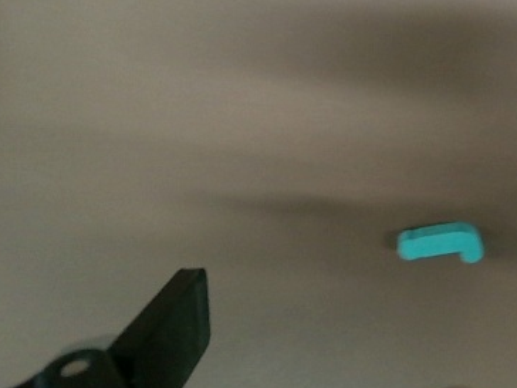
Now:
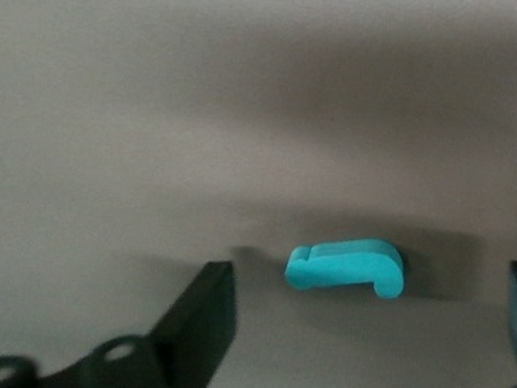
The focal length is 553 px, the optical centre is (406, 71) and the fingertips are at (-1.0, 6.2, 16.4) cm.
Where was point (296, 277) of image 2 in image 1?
[406, 252]
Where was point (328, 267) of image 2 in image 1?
[428, 244]
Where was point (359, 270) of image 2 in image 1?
[450, 244]
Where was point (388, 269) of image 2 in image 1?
[470, 242]
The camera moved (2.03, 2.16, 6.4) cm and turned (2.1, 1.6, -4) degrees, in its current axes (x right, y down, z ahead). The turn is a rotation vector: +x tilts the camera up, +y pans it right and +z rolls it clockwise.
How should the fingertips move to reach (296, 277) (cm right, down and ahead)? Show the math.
Match in image 1: (406, 252)
Lens distortion: small
Without the rotation = (406, 252) rotated by (-2.1, -1.6, 4) degrees = (377, 274)
Parallax in x = 377 - 296 = 81 px
Pixels from centre = 377 - 406 = -29 px
Depth = (focal length * move right - pixels from centre * move ahead) / parallax = (553 * 2.03 - (-29) * 6.4) / 81 = (1122.59 - (-185.6)) / 81 = 1308.19 / 81 = 16.2 cm
Right of the camera = (x - centre x) * depth / focal length = (296 - 406) * 16.2 / 553 = -3.2 cm
Down from the camera = (y - centre y) * depth / focal length = (277 - 71) * 16.2 / 553 = 6.0 cm
Offset = (right, down, depth) - fingertips = (-3.2, 6.0, 16.2) - (-1.0, 6.2, 16.4) = (-2.2, -0.2, -0.2) cm
Is that point where the fingertips would close? maybe
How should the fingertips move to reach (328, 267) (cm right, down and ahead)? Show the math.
Match in image 1: (428, 244)
Lens distortion: small
Without the rotation = (428, 244) rotated by (-2.1, -1.6, 4) degrees = (400, 267)
Parallax in x = 400 - 328 = 72 px
Pixels from centre = 400 - 406 = -6 px
Depth = (focal length * move right - pixels from centre * move ahead) / parallax = (553 * 2.03 - (-6) * 6.4) / 72 = (1122.59 - (-38.4)) / 72 = 1160.99 / 72 = 16.1 cm
Right of the camera = (x - centre x) * depth / focal length = (328 - 406) * 16.1 / 553 = -2.3 cm
Down from the camera = (y - centre y) * depth / focal length = (267 - 71) * 16.1 / 553 = 5.7 cm
Offset = (right, down, depth) - fingertips = (-2.3, 5.7, 16.1) - (-1.0, 6.2, 16.4) = (-1.3, -0.5, -0.3) cm
Is that point where the fingertips would close? yes
